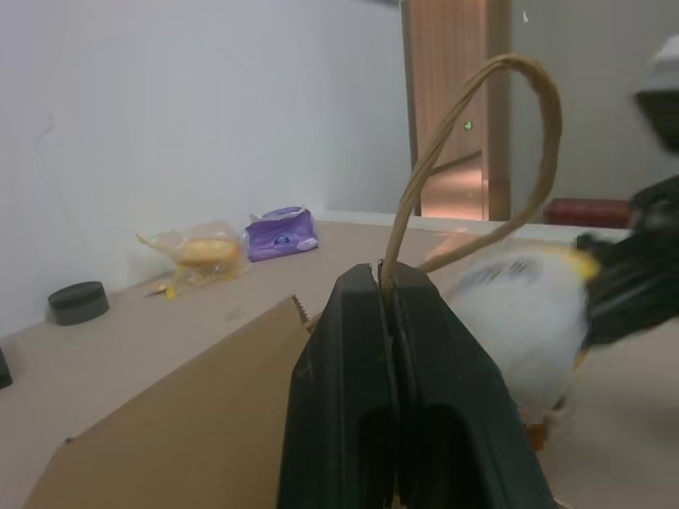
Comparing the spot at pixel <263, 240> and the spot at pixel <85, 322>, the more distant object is the spot at pixel <263, 240>.
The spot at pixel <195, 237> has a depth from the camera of 640 mm.
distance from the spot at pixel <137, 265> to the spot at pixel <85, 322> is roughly 137 mm
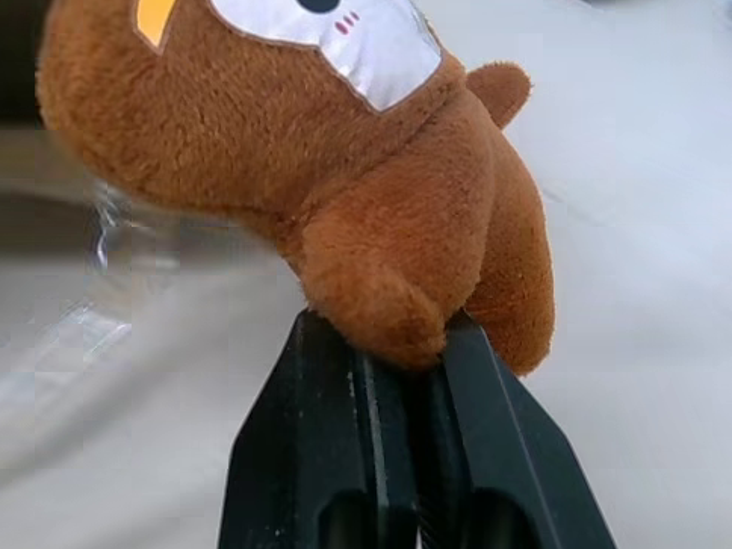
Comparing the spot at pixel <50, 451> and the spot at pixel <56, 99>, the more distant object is the spot at pixel <50, 451>.
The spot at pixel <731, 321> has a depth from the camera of 260 mm.
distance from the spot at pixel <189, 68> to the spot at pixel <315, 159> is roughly 23 mm
